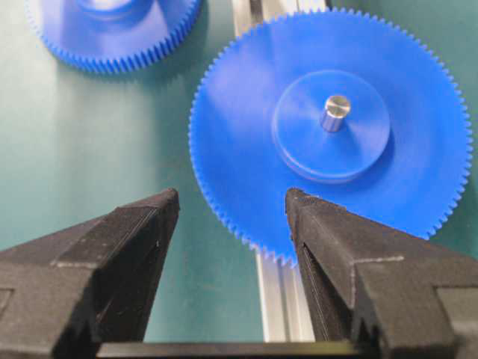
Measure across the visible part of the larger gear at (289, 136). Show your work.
Real span ≈ 15.2 cm
Edges: (191, 152), (465, 110)
Apparent span = √((465 - 191)² + (152 - 110)²) = 277 px
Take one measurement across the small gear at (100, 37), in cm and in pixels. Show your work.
Real span ≈ 10.1 cm
Edges: (39, 37), (184, 37)
Apparent span = 184 - 39 = 145 px
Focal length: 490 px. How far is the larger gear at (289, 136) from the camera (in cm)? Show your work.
Depth = focal length × real span / apparent span = 490 × 15.2 / 277 = 26.9 cm
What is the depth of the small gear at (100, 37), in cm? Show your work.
Depth = focal length × real span / apparent span = 490 × 10.1 / 145 = 34.1 cm
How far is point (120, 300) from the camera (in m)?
0.12
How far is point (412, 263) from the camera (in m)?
0.09
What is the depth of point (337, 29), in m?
0.28
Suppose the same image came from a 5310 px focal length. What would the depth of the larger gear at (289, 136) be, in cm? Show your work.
Depth = focal length × real span / apparent span = 5310 × 15.2 / 277 = 291.4 cm
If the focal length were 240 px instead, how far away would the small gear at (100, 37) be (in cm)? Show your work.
Depth = focal length × real span / apparent span = 240 × 10.1 / 145 = 16.7 cm
